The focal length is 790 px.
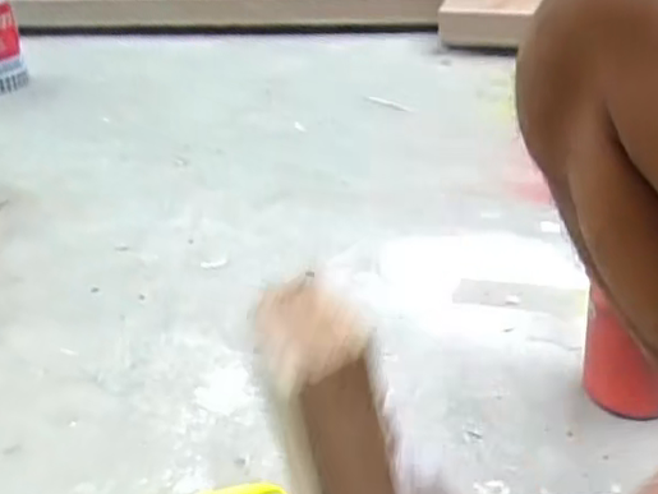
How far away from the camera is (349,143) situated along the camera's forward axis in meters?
1.334

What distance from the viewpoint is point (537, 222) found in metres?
1.070

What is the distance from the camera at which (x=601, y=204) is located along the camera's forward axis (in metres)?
0.430

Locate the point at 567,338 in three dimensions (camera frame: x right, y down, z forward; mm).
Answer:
(263, 101, 853)

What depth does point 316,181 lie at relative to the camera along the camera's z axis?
120.5 centimetres

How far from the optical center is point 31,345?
0.871 m

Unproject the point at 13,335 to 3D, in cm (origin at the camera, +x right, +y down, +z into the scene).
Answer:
(-35.1, 9.8, 89.3)

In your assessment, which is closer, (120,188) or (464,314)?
(464,314)

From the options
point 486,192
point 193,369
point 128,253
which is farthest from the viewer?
point 486,192

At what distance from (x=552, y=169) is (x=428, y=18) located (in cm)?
159.9

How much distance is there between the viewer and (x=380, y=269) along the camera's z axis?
3.249 feet

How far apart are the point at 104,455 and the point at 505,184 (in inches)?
27.91

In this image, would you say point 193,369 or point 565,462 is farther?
point 193,369

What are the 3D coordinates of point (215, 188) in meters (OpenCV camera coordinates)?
(-0.170, -0.088, 1.185)

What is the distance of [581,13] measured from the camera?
0.421 meters

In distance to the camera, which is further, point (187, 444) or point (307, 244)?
point (307, 244)

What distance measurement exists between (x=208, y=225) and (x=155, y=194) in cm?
12.2

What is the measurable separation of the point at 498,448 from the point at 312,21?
60.01 inches

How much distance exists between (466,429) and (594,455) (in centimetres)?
11.6

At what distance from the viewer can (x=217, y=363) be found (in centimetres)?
84.5

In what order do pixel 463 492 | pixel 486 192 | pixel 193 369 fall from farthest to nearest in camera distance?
pixel 486 192 > pixel 193 369 > pixel 463 492

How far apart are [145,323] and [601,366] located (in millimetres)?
502

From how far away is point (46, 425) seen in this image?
2.518 feet
